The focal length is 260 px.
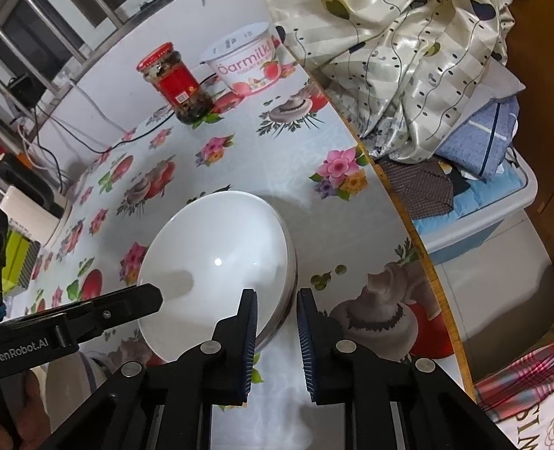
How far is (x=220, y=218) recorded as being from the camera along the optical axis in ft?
0.57

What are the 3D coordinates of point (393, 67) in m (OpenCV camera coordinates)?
(0.189, -0.255, 0.333)

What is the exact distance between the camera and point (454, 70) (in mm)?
261

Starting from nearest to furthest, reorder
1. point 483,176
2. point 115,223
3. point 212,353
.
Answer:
1. point 212,353
2. point 115,223
3. point 483,176

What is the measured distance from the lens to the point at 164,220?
0.28m

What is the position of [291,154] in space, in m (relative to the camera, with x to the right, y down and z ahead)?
(0.014, -0.069, 0.248)

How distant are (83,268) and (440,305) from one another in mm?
443

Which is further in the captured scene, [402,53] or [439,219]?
[439,219]

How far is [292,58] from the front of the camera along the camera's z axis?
0.37 m

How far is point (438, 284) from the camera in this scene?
133mm

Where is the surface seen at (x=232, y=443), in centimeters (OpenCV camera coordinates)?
(-3.0, 15.3, 13.2)

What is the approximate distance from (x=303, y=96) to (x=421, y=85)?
20.0 centimetres

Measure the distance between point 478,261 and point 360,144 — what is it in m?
0.80

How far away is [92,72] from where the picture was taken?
1.491 ft

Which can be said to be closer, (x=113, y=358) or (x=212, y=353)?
(x=212, y=353)

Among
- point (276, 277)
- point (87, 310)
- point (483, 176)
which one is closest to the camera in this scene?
point (87, 310)

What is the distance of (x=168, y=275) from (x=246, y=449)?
137 millimetres

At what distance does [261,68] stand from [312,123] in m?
0.14

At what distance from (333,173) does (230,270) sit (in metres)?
0.12

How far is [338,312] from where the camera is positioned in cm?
15.7

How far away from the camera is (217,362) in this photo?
0.07m

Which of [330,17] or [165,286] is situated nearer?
[165,286]

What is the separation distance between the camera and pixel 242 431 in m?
0.14
